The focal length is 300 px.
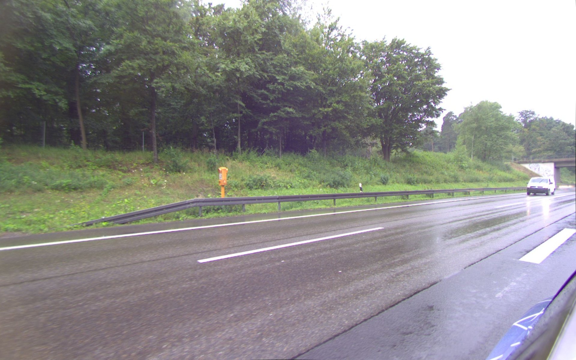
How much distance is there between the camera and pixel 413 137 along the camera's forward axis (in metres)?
33.8

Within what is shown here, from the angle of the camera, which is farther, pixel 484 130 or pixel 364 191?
pixel 484 130

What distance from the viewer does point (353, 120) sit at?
79.9ft

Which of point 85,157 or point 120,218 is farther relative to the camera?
point 85,157

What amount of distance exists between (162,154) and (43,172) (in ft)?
20.5

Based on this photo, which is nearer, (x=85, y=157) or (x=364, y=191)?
(x=85, y=157)

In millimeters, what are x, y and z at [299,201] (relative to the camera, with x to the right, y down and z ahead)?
(834, 1329, 16280)

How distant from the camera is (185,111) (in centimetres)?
2048

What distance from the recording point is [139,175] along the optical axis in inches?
566

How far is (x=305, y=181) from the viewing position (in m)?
19.6

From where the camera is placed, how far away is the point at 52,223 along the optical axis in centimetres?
895

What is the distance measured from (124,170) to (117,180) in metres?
1.81

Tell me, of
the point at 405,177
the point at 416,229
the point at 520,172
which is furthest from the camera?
the point at 520,172

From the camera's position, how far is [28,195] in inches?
418

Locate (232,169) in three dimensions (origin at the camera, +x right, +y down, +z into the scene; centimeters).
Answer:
(-319, -43, 1850)

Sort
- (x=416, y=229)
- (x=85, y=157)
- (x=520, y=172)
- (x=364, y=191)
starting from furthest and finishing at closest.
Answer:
(x=520, y=172) > (x=364, y=191) > (x=85, y=157) > (x=416, y=229)

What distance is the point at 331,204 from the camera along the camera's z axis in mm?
16804

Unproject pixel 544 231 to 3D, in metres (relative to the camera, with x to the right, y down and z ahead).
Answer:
(7.44, 1.52, 8.53)

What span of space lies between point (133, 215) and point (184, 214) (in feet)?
5.61

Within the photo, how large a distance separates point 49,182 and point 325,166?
1745 cm

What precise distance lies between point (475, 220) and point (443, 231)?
10.5ft

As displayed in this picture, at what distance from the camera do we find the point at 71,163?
13.6 m

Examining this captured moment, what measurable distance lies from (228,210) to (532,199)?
22802 millimetres
